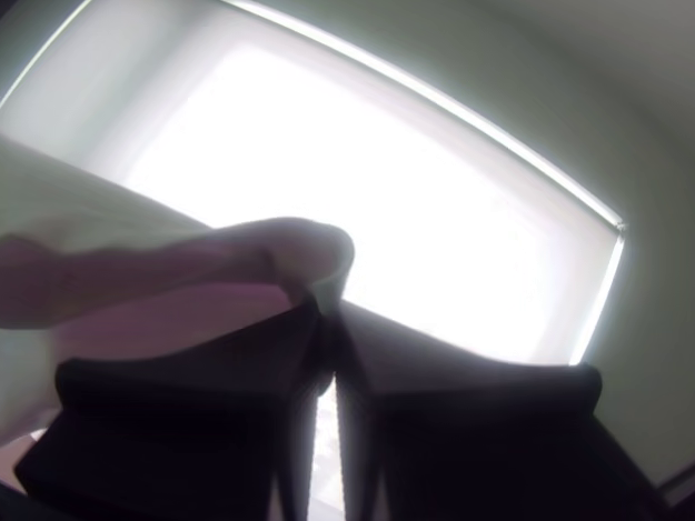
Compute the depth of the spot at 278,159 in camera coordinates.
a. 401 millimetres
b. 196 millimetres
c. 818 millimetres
c
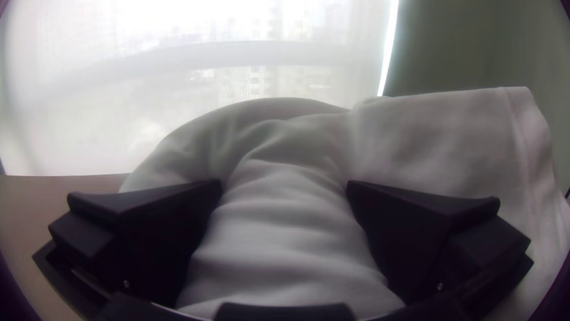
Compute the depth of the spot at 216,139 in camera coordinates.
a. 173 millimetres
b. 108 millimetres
b
